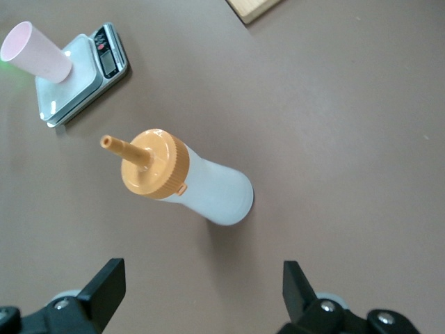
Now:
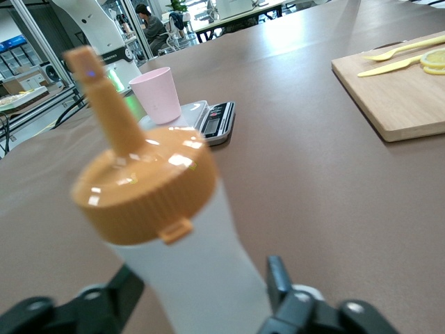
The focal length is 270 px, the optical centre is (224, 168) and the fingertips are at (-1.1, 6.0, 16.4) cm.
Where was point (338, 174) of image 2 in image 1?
[224, 67]
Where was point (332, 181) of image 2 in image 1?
[222, 75]
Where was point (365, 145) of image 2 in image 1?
[234, 33]
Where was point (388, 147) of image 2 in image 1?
[248, 29]
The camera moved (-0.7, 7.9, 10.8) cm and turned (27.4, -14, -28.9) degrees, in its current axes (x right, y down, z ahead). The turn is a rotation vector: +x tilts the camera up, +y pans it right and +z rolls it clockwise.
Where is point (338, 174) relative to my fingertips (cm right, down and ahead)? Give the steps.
Match in image 1: (224, 67)
Lens distortion: small
With the camera's turn undone = (224, 67) rotated by (-27.4, 14, 28.9) degrees = (305, 224)
Shift in y = 224 − 174 = 50 px
Pixels from centre = 224 − 168 = 56 px
Depth = (focal length × move down − pixels from centre × move ahead) / shift = (270 × 7.9 − 56 × 10.8) / 50 = (2133 − 604.8) / 50 = 1528.2 / 50 = 30.6 cm
Right of the camera = (x − centre x) × depth / focal length = (338 − 224) × 30.6 / 270 = 12.9 cm
Down from the camera = (y − centre y) × depth / focal length = (174 − 168) × 30.6 / 270 = 0.7 cm
Offset = (right, down, depth) − fingertips = (12.9, 0.7, 30.6) − (-1.1, 6.0, 16.4) = (14.0, -5.3, 14.2) cm
Between the fingers? no
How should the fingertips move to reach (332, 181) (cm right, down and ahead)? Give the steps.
Match in image 1: (222, 75)
Lens distortion: small
With the camera's turn undone = (222, 75) rotated by (-27.4, 14, 28.9) degrees = (300, 230)
Shift in y = 230 − 181 = 49 px
Pixels from centre = 230 − 168 = 62 px
Depth = (focal length × move down − pixels from centre × move ahead) / shift = (270 × 7.9 − 62 × 10.8) / 49 = (2133 − 669.6) / 49 = 1463.4 / 49 = 29.9 cm
Right of the camera = (x − centre x) × depth / focal length = (332 − 224) × 29.9 / 270 = 12.0 cm
Down from the camera = (y − centre y) × depth / focal length = (181 − 168) × 29.9 / 270 = 1.4 cm
Offset = (right, down, depth) − fingertips = (12.0, 1.4, 29.9) − (-1.1, 6.0, 16.4) = (13.1, -4.6, 13.5) cm
Between the fingers? no
